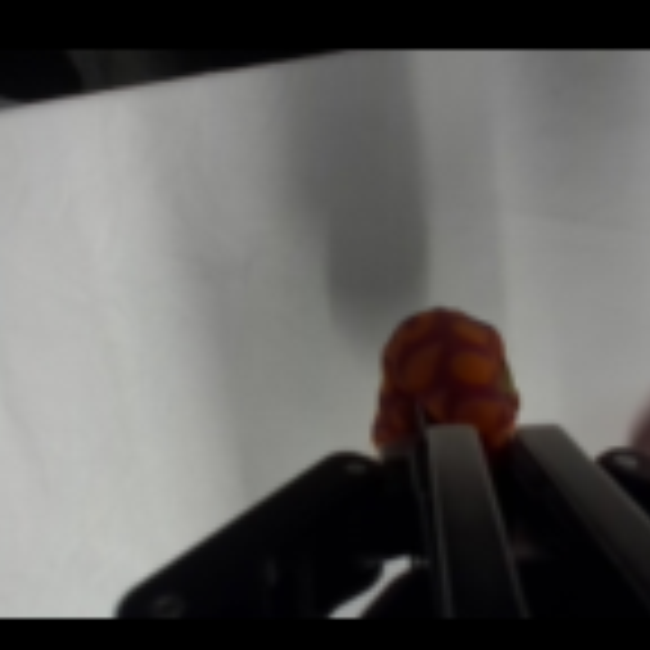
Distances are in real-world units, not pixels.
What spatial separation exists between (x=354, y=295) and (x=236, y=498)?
122 millimetres

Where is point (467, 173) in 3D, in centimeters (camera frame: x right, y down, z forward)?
(6.6, -7.1, 25.4)

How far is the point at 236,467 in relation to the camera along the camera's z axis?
280 millimetres

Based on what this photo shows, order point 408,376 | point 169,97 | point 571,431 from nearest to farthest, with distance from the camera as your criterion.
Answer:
point 408,376, point 169,97, point 571,431

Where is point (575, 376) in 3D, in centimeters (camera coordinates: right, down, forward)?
(12.7, 2.6, 27.1)

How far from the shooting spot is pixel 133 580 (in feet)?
0.952

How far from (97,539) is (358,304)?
0.184m

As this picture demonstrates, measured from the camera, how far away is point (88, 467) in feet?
0.918

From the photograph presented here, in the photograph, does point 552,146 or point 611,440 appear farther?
point 611,440

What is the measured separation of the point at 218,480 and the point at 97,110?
7.28 inches

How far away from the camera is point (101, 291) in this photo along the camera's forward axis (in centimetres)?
26.4

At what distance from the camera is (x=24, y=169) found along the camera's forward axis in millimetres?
255

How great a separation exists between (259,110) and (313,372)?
12.5 centimetres

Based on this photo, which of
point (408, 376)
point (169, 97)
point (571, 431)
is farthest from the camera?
point (571, 431)

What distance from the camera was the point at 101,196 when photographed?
0.257 m

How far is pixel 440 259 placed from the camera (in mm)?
261

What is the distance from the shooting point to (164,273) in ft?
0.862

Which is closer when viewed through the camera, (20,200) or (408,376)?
(408,376)

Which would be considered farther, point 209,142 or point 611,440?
point 611,440

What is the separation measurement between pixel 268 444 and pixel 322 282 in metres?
0.087

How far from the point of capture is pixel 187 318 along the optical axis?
0.266 m

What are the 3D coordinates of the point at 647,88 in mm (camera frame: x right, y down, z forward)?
(148, -109, 248)

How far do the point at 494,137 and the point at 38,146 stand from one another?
20.7cm
